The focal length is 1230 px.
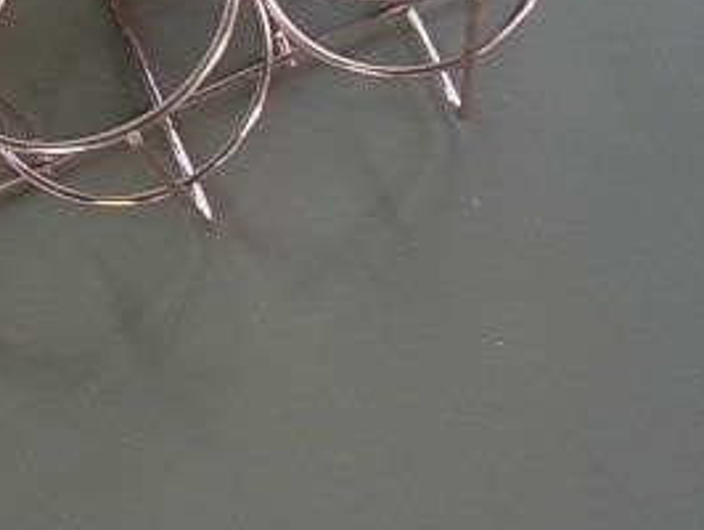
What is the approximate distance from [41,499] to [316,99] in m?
0.16

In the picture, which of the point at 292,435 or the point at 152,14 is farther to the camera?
the point at 152,14

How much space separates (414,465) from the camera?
15.14 inches

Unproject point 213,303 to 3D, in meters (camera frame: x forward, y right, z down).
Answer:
(0.396, -0.045, 0.012)

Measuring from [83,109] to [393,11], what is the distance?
109 mm

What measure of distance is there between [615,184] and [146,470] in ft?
0.57

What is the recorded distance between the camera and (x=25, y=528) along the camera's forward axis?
388mm

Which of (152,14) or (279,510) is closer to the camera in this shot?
(279,510)

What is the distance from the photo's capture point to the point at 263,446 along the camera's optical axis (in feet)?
1.27

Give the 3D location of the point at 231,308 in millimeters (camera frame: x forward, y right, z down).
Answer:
(395, -39, 14)

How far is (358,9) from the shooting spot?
40.8 cm

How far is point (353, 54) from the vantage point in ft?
1.33

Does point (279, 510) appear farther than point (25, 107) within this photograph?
No

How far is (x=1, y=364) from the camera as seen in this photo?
39.6cm

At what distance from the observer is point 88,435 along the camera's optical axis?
39.1 centimetres

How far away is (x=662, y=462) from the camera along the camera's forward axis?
15.00 inches

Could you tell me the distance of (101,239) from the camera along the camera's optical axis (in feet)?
1.32

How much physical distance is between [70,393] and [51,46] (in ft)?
0.39

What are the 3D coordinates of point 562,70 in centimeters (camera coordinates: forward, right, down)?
(40.2, 6.8, -6.3)

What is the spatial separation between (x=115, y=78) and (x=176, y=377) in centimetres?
10.3

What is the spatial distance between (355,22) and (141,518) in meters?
0.17
